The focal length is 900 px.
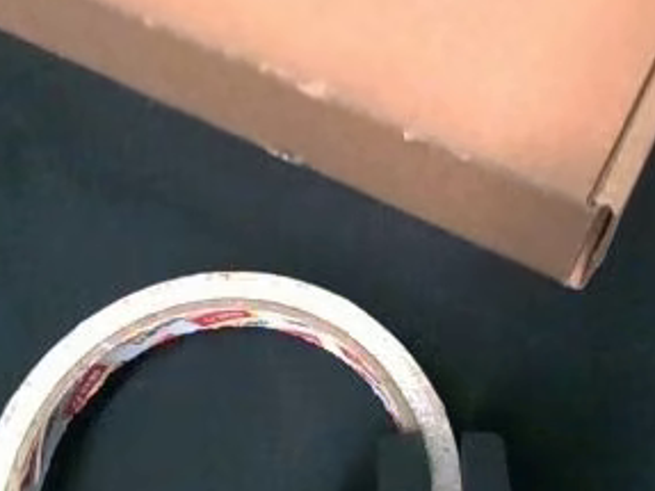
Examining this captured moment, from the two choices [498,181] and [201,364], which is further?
[201,364]

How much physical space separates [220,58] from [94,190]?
0.051 metres

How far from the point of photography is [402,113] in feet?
0.770

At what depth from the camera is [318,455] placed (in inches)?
7.82

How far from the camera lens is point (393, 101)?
0.236m

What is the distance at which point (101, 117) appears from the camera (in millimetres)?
241

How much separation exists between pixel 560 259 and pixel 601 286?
0.051 feet

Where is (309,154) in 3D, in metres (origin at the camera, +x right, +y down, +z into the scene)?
(-0.004, -0.023, 0.223)

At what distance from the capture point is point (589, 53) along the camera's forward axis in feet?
0.782

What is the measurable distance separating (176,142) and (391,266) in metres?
0.066

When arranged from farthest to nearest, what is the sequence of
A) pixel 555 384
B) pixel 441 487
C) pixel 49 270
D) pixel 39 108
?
pixel 39 108, pixel 49 270, pixel 555 384, pixel 441 487

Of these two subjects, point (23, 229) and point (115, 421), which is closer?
point (115, 421)

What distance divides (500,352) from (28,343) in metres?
0.109

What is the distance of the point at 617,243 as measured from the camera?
215mm

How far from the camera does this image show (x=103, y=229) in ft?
0.744

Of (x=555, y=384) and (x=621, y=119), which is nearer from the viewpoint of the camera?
(x=555, y=384)

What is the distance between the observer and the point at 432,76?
0.783 feet

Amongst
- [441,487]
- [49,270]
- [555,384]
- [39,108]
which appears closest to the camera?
[441,487]

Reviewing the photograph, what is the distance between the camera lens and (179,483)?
19.9 centimetres

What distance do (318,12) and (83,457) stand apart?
131mm

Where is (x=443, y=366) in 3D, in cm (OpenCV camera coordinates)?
(2.7, 2.7, 20.5)

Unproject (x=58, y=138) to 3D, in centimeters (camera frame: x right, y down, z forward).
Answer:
(-7.0, -2.8, 23.9)

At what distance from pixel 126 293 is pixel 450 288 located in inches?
3.02
